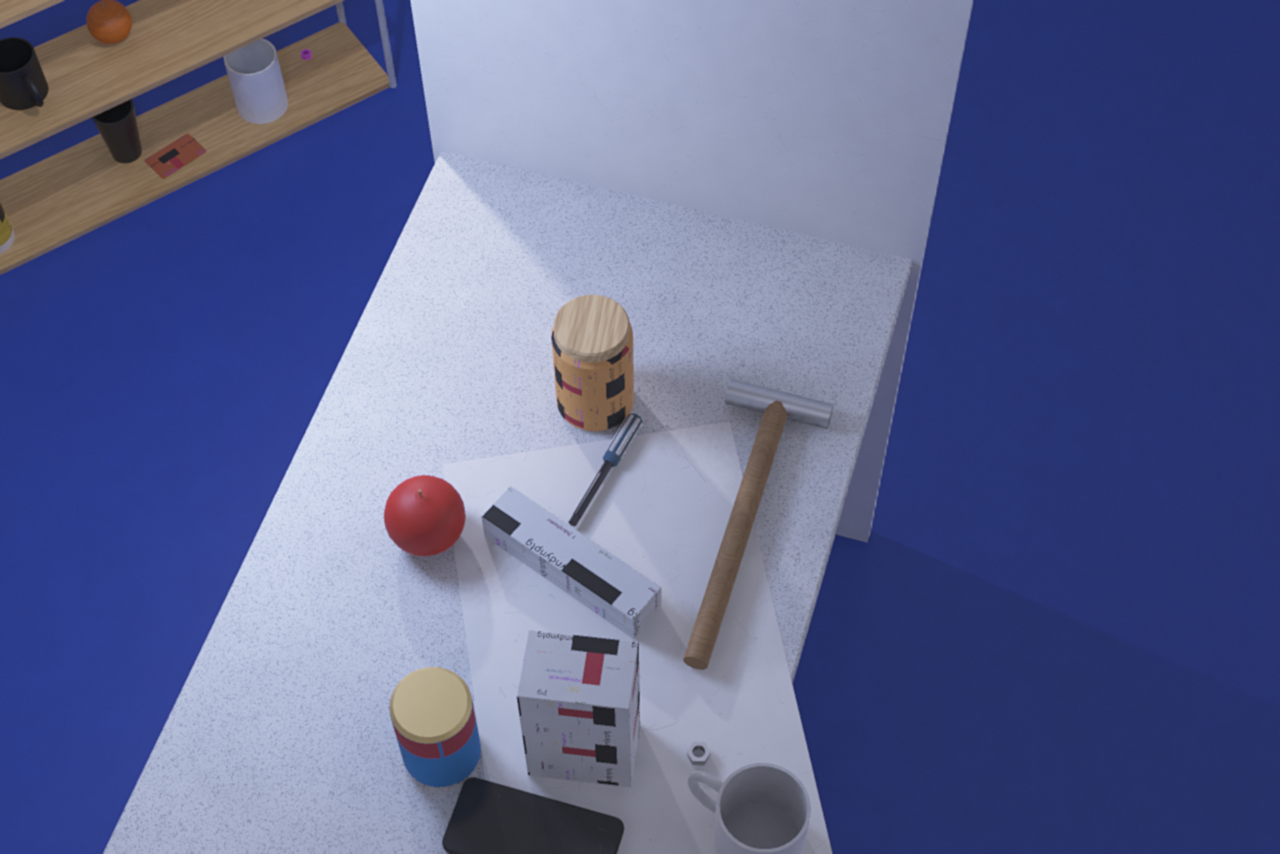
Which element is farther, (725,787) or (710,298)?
(710,298)

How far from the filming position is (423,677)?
5.482 ft

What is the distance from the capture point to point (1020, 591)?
254.7 centimetres

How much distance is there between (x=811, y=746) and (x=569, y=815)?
2.550 feet

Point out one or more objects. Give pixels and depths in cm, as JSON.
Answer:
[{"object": "box", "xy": [572, 561], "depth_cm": 181.3}, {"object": "can", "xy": [435, 726], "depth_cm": 164.5}]

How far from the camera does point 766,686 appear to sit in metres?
1.78

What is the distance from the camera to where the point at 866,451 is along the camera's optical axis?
7.894 ft

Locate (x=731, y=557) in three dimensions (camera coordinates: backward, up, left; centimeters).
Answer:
(-183.3, -12.8, -9.0)

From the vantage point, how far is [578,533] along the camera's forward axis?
183.0cm

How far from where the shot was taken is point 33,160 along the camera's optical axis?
9.795 ft

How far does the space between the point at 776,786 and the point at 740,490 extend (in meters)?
0.33

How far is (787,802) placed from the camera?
169.0 centimetres

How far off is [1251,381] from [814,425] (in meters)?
1.07

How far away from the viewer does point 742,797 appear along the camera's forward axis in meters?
1.70

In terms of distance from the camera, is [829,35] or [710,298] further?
[710,298]

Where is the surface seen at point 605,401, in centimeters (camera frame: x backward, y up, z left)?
(-189.5, 2.6, 3.5)

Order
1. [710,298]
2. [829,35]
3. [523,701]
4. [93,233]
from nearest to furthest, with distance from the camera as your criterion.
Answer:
[523,701], [829,35], [710,298], [93,233]

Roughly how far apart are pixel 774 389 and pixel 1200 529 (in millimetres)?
932
